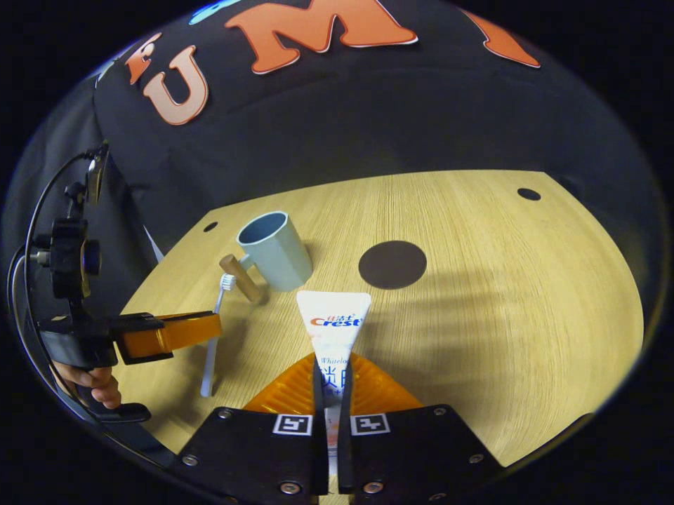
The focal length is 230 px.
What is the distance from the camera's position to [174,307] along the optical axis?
0.375 metres

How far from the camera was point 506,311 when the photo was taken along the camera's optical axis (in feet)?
0.646

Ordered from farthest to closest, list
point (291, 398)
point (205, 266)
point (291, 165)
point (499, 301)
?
point (291, 165)
point (205, 266)
point (499, 301)
point (291, 398)

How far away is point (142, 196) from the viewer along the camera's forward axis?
60.0cm

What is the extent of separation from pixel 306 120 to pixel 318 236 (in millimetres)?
325

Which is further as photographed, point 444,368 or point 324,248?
point 324,248

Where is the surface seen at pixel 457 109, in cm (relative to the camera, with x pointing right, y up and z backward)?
(26.4, 35.2, -33.9)

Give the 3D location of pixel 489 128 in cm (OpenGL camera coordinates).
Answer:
(35.3, 32.4, -34.8)

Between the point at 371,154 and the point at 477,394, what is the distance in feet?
1.859

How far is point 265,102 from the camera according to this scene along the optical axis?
0.408 meters

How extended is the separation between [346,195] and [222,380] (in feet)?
1.629

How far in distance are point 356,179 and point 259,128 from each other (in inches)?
12.16

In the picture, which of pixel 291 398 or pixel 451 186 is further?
pixel 451 186

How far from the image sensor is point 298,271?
1.029 ft

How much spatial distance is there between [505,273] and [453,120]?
15.22 inches

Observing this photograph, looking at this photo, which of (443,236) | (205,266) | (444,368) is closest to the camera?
(444,368)

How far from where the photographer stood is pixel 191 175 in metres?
0.624

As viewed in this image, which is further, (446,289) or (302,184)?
(302,184)

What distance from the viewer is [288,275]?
30.8 cm

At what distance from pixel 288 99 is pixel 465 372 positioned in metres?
0.631

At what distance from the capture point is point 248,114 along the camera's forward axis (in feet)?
1.453

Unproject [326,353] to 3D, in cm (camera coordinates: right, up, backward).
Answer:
(-0.6, -7.0, -12.5)

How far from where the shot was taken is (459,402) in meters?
0.141
